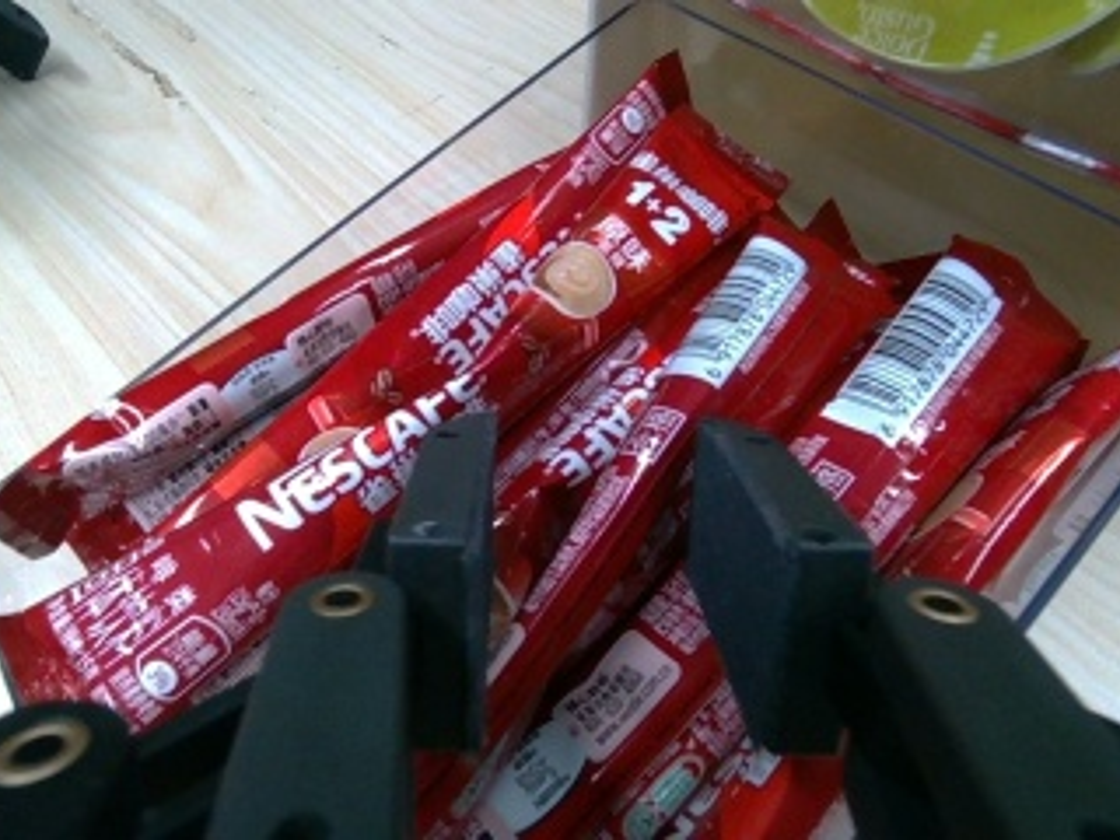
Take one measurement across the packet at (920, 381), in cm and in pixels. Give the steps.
Actual span: about 2.1 cm
Edges: (878, 341), (984, 443)
Span in pixels = sqrt((984 - 878)^2 + (443 - 341)^2) = 147 px
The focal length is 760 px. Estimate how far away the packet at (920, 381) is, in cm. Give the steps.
Depth = focal length * actual span / span in pixels = 760 * 2.1 / 147 = 10.9 cm
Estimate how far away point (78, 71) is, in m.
0.292
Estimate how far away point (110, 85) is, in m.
0.287
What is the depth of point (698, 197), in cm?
13.7
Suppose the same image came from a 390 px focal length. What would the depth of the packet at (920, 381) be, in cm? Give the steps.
Depth = focal length * actual span / span in pixels = 390 * 2.1 / 147 = 5.6 cm
